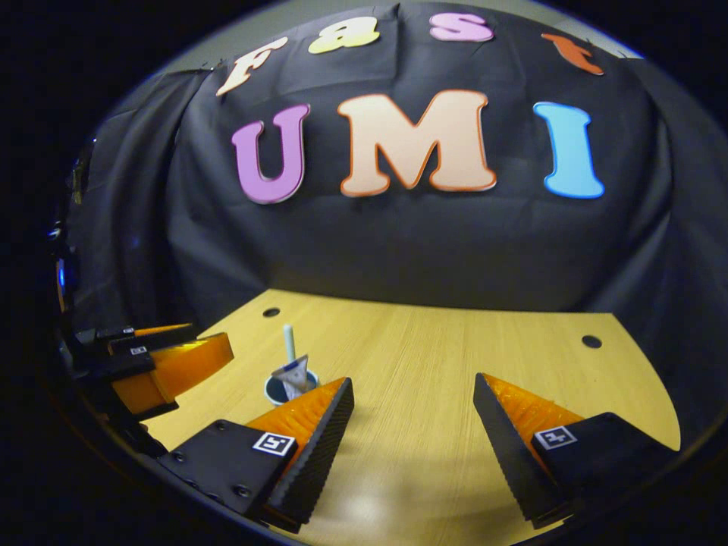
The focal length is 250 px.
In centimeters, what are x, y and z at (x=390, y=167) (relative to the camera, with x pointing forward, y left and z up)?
(54.2, -5.3, 29.2)

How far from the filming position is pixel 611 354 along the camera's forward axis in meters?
0.343

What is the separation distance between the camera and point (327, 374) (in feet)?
1.724

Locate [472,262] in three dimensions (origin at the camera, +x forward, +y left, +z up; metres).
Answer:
(0.567, -0.272, 0.033)

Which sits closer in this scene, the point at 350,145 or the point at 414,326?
the point at 350,145

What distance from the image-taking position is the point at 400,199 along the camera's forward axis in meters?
0.569

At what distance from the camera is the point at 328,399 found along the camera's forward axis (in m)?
0.117

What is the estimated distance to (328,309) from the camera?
81.2 centimetres

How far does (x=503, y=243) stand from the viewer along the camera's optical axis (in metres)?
0.512

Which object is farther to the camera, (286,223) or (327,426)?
(286,223)

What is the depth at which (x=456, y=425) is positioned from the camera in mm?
333

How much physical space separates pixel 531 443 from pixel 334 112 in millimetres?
751

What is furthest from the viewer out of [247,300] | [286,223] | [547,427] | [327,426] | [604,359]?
[247,300]

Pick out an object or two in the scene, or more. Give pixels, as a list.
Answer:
- cup [279,389]
- toothbrush [289,343]

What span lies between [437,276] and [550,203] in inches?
14.60

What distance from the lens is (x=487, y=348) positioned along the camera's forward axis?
1.718 ft

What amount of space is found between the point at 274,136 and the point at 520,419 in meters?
0.834

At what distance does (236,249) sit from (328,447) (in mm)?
810
